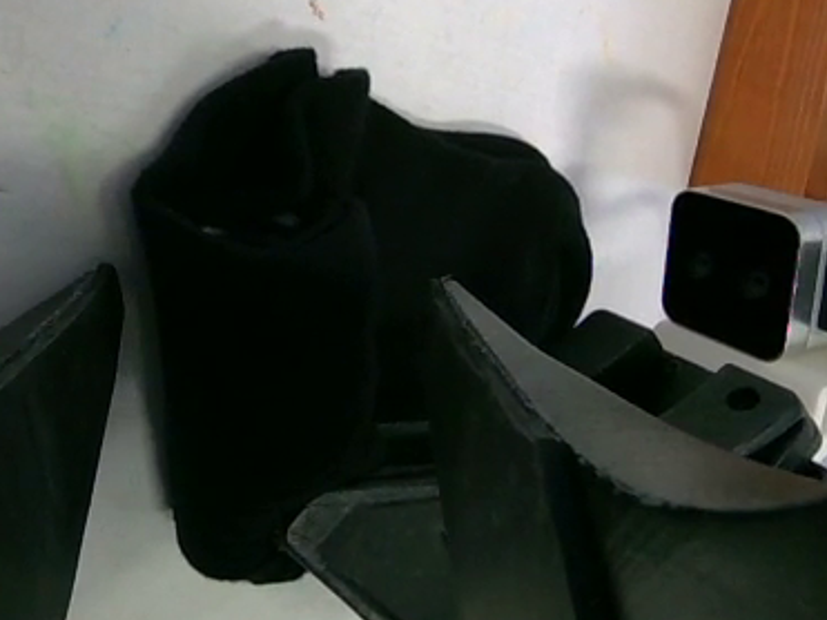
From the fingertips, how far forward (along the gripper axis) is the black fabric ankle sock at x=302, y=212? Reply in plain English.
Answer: The along-axis distance from the fingertips to the black fabric ankle sock at x=302, y=212 works out to 1.9cm.
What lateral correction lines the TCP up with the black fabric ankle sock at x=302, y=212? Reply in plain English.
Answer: Measured left/right from the fingertips, the black fabric ankle sock at x=302, y=212 sits 0.6cm to the right.
